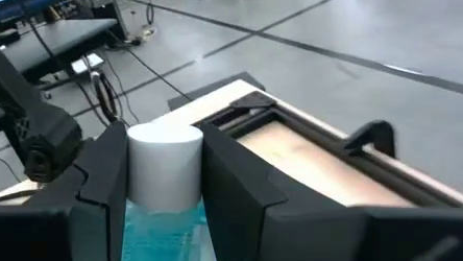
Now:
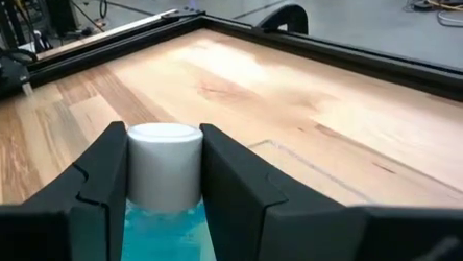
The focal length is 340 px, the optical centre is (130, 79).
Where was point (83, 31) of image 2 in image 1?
[133, 41]
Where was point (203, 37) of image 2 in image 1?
[279, 138]
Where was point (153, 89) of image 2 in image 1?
hidden
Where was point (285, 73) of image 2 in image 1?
hidden
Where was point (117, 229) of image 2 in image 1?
on the gripper
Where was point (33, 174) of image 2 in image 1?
out of view
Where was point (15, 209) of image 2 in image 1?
on the gripper
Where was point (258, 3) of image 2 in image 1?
out of view
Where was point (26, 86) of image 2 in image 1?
hidden
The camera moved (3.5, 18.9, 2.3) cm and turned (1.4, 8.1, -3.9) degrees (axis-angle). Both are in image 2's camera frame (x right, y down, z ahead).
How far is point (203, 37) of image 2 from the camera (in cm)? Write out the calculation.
Same point in image 1: (279, 138)
Lens distortion: small
With the camera's turn undone = (279, 138) rotated by (-1.4, -8.1, 3.9) degrees = (221, 152)
Parallax in y = 152 - 37 = 115 px
Pixels from centre = 152 - 79 = 73 px
Depth = (focal length × move down - pixels from centre × move ahead) / parallax = (340 × 18.9 - 73 × 2.3) / 115 = (6426 - 167.9) / 115 = 6258.1 / 115 = 54.4 cm
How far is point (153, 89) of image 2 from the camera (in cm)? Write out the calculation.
Same point in image 1: hidden, so can't triangulate
Estimated depth ≈ 41.5 cm
